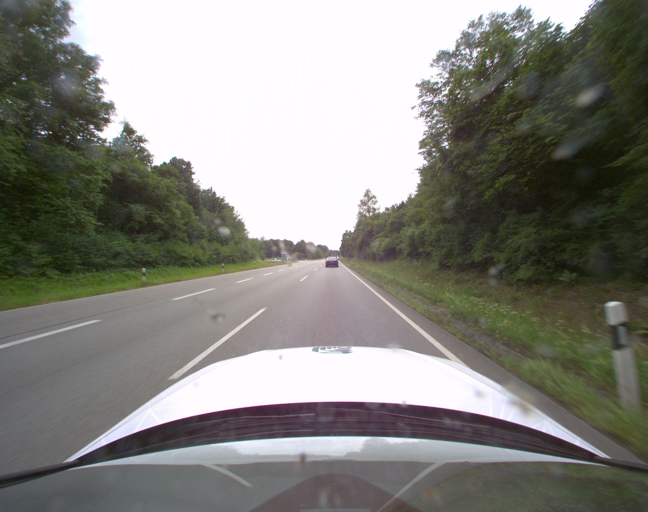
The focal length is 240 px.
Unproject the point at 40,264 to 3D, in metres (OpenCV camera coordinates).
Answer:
(-14.95, 0.49, 12.61)

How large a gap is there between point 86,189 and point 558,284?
23142mm

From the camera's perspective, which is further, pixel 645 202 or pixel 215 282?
pixel 215 282

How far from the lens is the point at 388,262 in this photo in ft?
93.2

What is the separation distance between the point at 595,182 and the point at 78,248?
24.8m

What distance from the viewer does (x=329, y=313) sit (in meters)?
6.61

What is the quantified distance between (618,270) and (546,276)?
56.3 inches

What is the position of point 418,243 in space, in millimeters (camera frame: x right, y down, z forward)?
(7491, -882, 20080)

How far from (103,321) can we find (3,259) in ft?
37.9

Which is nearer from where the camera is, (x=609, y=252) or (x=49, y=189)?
(x=609, y=252)

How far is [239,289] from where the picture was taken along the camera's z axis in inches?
464

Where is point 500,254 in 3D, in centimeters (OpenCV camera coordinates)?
(618, -2, 873)

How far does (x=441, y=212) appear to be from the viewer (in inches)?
659

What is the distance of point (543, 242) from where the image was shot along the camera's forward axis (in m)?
7.29

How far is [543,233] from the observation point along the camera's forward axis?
7.16 meters

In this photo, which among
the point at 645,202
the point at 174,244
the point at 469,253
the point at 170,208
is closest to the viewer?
the point at 645,202

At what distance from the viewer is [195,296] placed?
968 cm

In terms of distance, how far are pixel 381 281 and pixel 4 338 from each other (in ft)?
46.7

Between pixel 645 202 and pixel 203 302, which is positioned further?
pixel 203 302

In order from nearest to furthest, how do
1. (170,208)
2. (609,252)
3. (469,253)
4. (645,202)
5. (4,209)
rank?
(645,202) < (609,252) < (469,253) < (4,209) < (170,208)

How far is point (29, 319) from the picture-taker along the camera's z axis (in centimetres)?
633

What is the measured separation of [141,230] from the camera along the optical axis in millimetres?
23857

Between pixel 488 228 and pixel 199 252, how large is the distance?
26292mm
